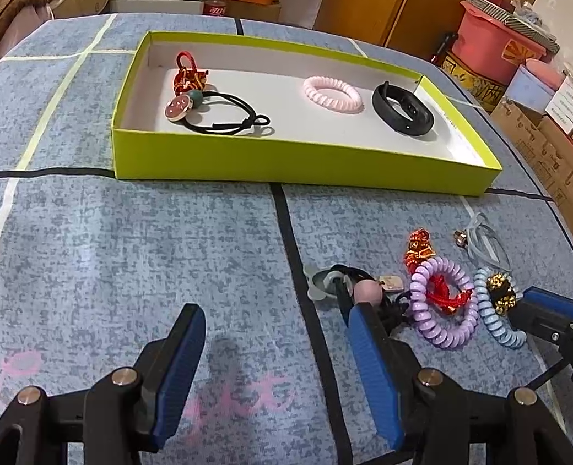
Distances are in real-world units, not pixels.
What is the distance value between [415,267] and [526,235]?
0.150 m

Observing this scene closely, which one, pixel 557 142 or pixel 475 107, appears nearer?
pixel 475 107

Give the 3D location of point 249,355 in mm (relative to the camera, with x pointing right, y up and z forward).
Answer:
(-15, -50, 131)

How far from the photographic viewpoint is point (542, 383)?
0.504 feet

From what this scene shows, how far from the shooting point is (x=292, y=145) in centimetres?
17.0

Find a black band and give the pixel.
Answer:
[402, 115]

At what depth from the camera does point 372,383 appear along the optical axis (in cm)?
8.8

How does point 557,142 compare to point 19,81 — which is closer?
point 19,81

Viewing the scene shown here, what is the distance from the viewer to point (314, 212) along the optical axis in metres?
0.189

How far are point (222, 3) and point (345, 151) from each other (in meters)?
1.459

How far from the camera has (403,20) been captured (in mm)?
914

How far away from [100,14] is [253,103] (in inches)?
46.65

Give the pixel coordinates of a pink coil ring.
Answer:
[331,94]

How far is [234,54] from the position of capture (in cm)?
26.0

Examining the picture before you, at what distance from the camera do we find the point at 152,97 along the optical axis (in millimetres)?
218

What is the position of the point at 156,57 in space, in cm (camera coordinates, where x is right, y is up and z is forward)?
(-10.8, 14.7, 24.2)

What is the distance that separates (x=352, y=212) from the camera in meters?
0.195

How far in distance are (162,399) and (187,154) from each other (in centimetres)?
12.3

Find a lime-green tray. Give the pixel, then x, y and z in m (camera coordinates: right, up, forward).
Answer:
(297, 164), at (0.006, 0.037, 0.183)

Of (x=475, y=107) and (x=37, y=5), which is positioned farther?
(x=37, y=5)
